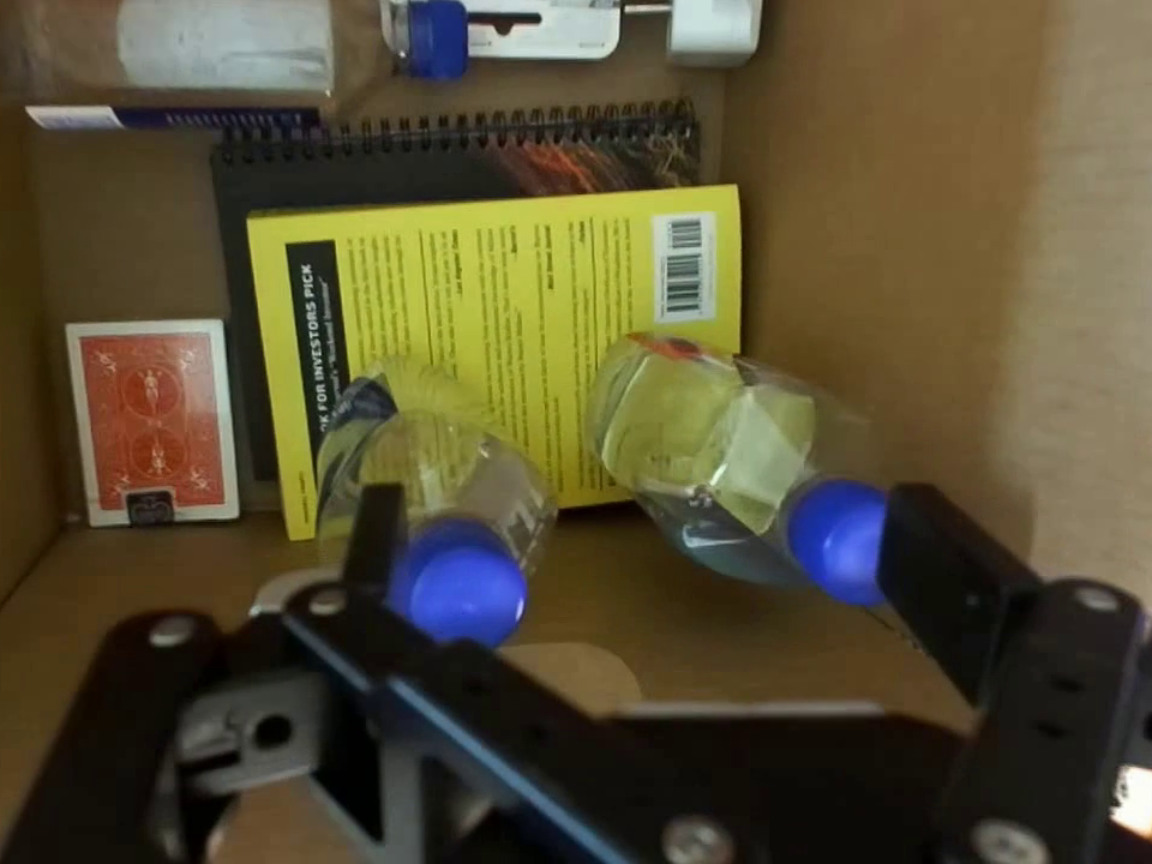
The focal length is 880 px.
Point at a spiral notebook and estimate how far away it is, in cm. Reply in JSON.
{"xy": [617, 148], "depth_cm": 39.6}
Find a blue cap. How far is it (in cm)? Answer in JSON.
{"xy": [835, 526], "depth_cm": 22.7}
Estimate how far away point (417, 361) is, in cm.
36.8
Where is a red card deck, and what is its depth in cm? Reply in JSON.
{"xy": [148, 364], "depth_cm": 38.0}
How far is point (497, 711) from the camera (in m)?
0.088
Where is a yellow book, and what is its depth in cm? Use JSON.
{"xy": [495, 289], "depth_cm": 37.2}
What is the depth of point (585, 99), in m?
0.393
